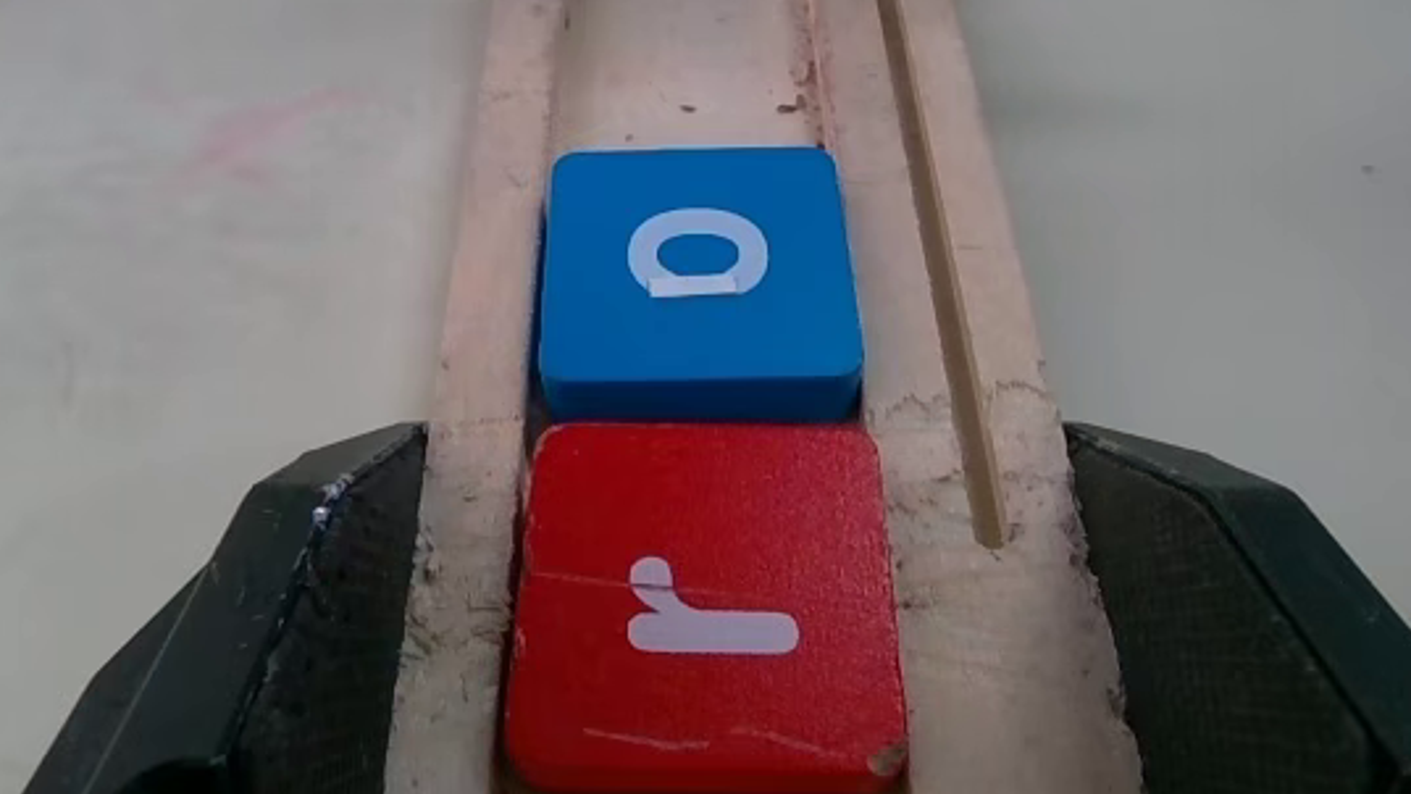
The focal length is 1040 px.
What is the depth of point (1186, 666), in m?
0.08
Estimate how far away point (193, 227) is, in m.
0.12
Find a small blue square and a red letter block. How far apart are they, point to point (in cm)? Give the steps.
Small blue square: at (694, 272), depth ≈ 10.4 cm
Red letter block: at (708, 613), depth ≈ 8.3 cm
Gap across the image ≈ 3.0 cm
Depth gap = 10.4 - 8.3 = 2.1 cm
Distance = √(gap across the image² + depth gap²) = √(3.0² + 2.1²) = 3.7 cm
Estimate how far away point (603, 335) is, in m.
0.10
